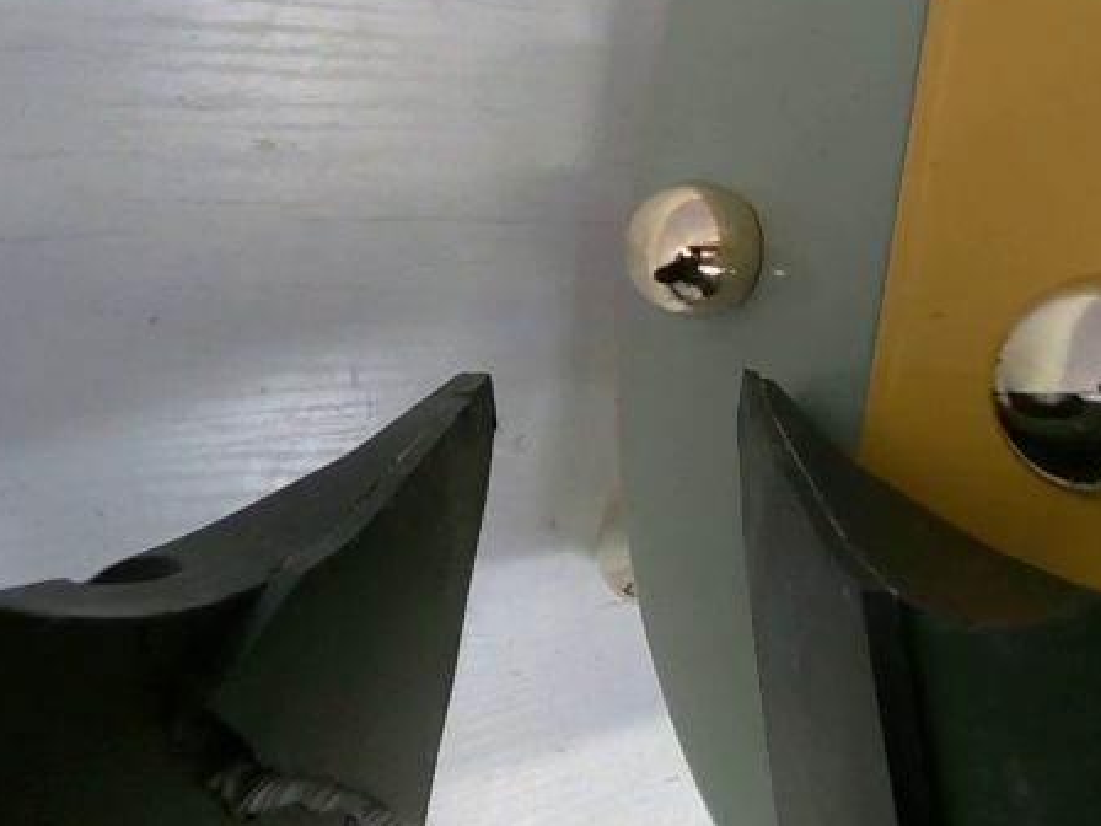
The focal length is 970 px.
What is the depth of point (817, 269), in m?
0.13
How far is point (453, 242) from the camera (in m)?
0.20
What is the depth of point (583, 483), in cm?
22.5
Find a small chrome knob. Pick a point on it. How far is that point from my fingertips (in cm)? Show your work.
Where the fingertips would meet: pixel (613, 402), depth ≈ 14.9 cm
Small chrome knob: pixel (694, 242), depth ≈ 14.3 cm
Ahead = object depth - fingertip depth = 14.3 - 14.9 = -0.6 cm
Right of the fingertips ≈ 1.2 cm
Down from the fingertips ≈ -2.4 cm
Straight-line distance = √(ahead² + right² + down²) = √((-0.6)² + 1.2² + (-2.4)²) = 2.7 cm
